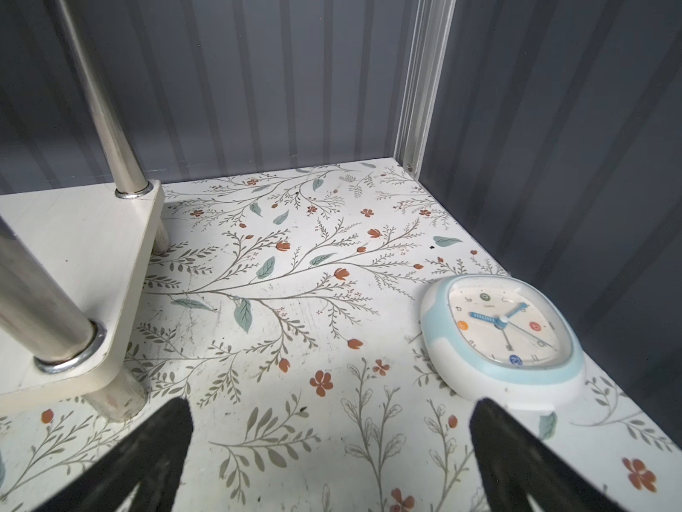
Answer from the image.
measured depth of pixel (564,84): 26.2 cm
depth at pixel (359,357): 22.5 cm
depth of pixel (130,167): 24.2 cm
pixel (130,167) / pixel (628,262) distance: 42.3 cm
